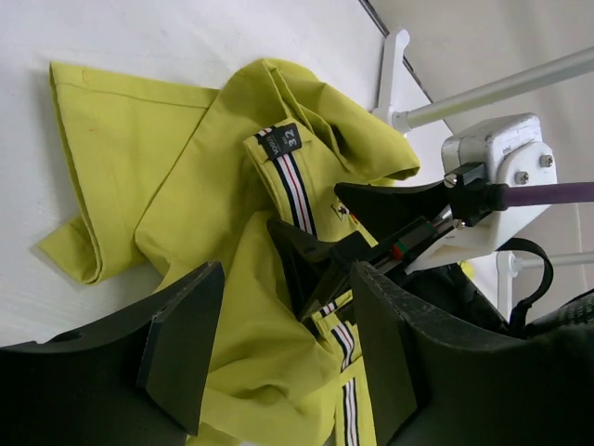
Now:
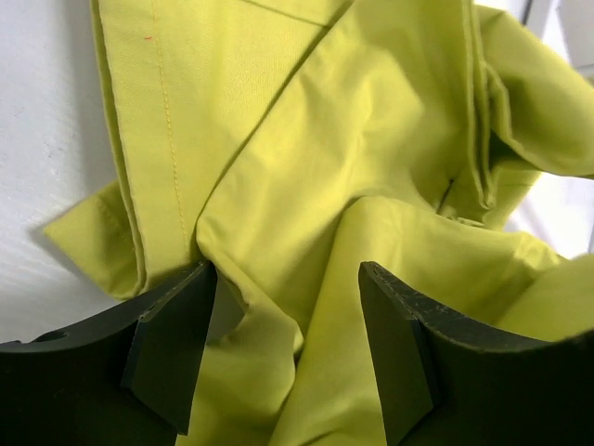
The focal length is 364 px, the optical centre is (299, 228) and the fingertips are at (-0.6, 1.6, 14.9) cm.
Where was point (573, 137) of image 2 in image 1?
[365, 156]
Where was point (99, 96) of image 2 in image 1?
[65, 165]
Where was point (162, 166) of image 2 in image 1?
[109, 201]
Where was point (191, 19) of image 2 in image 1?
[117, 117]
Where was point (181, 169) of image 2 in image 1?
[121, 202]
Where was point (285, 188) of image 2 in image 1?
[194, 210]
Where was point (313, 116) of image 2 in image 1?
[206, 164]
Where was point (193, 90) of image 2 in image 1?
[123, 156]
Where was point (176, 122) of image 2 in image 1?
[114, 175]
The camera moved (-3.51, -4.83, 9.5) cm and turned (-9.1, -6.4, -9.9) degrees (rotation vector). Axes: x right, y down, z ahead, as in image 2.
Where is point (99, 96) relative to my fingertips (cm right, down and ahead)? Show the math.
Match in image 1: (65, 165)
Lens distortion: small, but the parallax is too slight for a reliable depth
Depth by eye ≈ 13.4 cm
Right of the camera = (x - centre x) × depth / focal length = (99 - 299) × 13.4 / 364 = -7.4 cm
Down from the camera = (y - centre y) × depth / focal length = (96 - 228) × 13.4 / 364 = -4.9 cm
From the fingertips = (right, down, depth) - fingertips = (-7.4, -4.9, 13.4) - (-0.6, 1.6, 14.9) = (-6.8, -6.5, -1.5) cm
Would the fingertips close on that exact spot? no
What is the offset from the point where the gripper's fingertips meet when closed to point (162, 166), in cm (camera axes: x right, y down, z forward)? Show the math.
Match in image 1: (109, 201)
Lens distortion: small
With the camera's turn undone = (109, 201) rotated by (9.1, 6.4, 9.9) degrees = (165, 116)
Disparity in y = 116 - 166 = -50 px
Pixels from centre = 116 - 228 = -112 px
Depth = (focal length × move down - pixels from centre × move ahead) / disparity = (364 × (-4.83) - (-112) × 9.5) / (-50) = (-1758.12 - (-1064)) / (-50) = -694.12 / (-50) = 13.9 cm
Right of the camera = (x - centre x) × depth / focal length = (162 - 299) × 13.9 / 364 = -5.2 cm
Down from the camera = (y - centre y) × depth / focal length = (166 - 228) × 13.9 / 364 = -2.4 cm
From the fingertips = (right, down, depth) - fingertips = (-5.2, -2.4, 13.9) - (-0.6, 1.6, 14.9) = (-4.6, -4.0, -1.0) cm
Would the fingertips close on that exact spot? no
